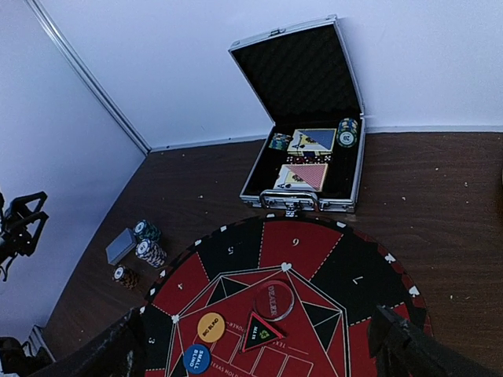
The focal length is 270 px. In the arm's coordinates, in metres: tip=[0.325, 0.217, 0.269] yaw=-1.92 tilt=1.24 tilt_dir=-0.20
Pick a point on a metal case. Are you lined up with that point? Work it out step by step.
Metal case: pixel (261, 55)
Where the gripper would land if lowered straight down: (343, 371)
Error right in the picture ≈ -0.004 m
Error up in the picture ≈ 0.448 m
Picture right, in the arm's axes = (cos(yaw), sin(yaw)) = (cos(-1.92), sin(-1.92)) = (-0.342, -0.940)
Picture up, in the arm's axes = (-sin(yaw), cos(yaw)) = (0.940, -0.342)
Move = error right × picture right + error up × picture up = -0.004 × (-0.342, -0.940) + 0.448 × (0.940, -0.342) = (0.422, -0.149) m
New position = tip + move = (0.325, 0.217) + (0.422, -0.149) = (0.747, 0.068) m
Distance to move = √(0.422² + (-0.149)²) = 0.448 m
Lined up (within 0.02 m)? 0.448 ≥ 0.02, so no
